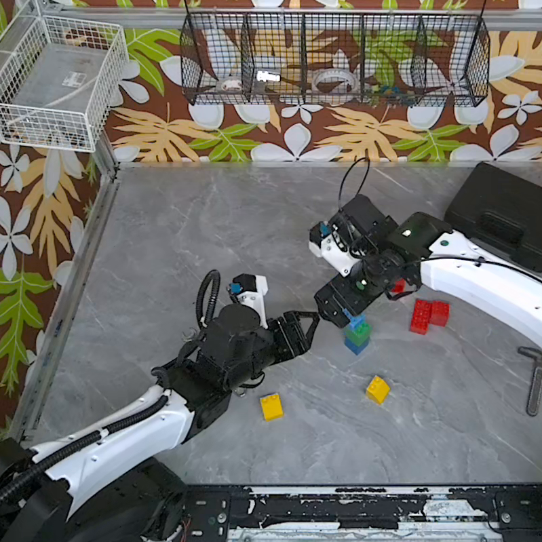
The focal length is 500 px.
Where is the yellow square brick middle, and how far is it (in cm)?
(378, 389), 86.6 cm
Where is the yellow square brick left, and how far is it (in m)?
(272, 405), 0.847 m
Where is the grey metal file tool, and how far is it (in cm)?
(538, 370), 90.1 cm
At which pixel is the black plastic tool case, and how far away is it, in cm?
(526, 218), 107.3 cm
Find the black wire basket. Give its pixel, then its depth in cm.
(275, 51), 101.0 cm
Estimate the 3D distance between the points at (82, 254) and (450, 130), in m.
0.901
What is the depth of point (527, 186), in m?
1.130
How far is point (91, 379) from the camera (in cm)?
89.6
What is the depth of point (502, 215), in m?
1.061
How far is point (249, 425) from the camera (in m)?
0.850
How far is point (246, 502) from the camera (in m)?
0.775
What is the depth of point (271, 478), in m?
0.795
